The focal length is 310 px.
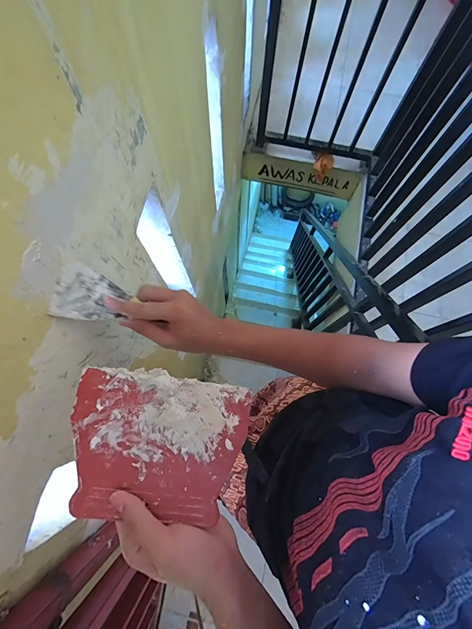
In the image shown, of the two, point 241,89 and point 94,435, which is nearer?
point 94,435

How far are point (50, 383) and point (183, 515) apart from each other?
20.9 centimetres

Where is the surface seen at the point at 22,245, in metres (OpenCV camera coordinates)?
(-0.189, -0.061, 0.272)

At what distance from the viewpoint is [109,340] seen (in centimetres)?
49.0

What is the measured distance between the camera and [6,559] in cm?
34.5

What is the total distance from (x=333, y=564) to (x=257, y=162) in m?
1.634

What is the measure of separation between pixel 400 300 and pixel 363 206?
0.453m

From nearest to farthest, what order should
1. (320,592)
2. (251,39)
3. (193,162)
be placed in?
(320,592) → (193,162) → (251,39)

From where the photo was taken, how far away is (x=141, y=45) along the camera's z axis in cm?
39.8

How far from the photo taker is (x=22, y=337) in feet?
0.969

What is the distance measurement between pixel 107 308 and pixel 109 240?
0.105 metres

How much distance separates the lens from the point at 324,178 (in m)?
1.553

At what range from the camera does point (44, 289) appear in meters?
0.310

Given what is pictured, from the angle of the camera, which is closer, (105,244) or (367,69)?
(105,244)

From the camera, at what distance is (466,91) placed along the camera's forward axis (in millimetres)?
807

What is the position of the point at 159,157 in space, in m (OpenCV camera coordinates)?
(-0.132, -0.271, 0.529)

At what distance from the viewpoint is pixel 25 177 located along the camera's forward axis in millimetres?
260

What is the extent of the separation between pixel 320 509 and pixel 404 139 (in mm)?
1576

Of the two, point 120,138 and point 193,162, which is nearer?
point 120,138

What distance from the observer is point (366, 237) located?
1.303 meters

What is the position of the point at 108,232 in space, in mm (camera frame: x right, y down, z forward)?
(-173, -111, 417)

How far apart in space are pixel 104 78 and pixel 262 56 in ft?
3.699

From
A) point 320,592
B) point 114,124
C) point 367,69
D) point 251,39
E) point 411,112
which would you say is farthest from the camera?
point 367,69
